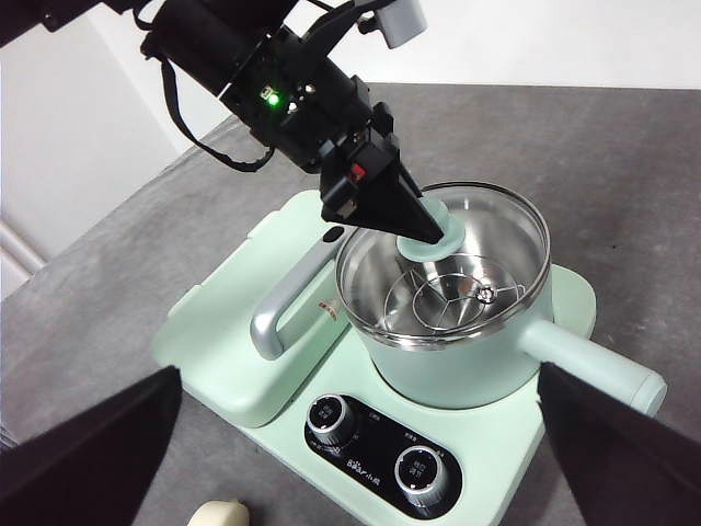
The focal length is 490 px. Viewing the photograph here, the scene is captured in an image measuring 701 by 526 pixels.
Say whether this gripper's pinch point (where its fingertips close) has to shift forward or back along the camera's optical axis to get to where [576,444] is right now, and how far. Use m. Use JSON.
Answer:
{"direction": "back", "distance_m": 0.020}

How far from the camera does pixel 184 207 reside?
824 millimetres

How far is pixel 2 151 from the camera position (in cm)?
130.1

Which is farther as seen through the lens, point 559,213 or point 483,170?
point 483,170

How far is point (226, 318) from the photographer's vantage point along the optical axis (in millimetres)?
465

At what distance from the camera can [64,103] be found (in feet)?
4.485

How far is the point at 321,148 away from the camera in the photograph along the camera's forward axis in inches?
11.65

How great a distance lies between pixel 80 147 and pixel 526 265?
4.800ft

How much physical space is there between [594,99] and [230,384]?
1.942 feet

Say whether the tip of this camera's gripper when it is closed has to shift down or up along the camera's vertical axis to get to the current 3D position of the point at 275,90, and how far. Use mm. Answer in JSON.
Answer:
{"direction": "up", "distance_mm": 126}

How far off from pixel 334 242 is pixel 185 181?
0.554m

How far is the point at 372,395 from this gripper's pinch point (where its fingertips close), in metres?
0.286

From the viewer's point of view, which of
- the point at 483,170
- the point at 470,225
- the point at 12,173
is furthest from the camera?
the point at 12,173

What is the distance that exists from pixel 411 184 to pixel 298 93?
0.100 meters

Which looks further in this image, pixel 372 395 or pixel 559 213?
pixel 559 213

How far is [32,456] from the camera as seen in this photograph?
0.265 ft

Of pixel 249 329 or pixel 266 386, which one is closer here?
pixel 266 386

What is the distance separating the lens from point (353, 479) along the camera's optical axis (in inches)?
13.94

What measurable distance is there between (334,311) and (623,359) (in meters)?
0.232

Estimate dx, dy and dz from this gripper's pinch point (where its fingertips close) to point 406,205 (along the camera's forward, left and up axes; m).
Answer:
(0.193, -0.030, 0.066)

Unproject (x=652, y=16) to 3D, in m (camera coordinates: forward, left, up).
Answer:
(0.597, -0.354, 0.296)

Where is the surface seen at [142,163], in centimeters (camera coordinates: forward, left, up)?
(158.5, 69.1, 31.2)

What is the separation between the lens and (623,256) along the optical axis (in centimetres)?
48.0

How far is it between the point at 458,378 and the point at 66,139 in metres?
1.449

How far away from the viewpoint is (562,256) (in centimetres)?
50.3

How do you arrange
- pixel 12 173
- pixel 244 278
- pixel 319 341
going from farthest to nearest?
1. pixel 12 173
2. pixel 244 278
3. pixel 319 341

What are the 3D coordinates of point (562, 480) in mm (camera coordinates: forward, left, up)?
(363, -149, -160)
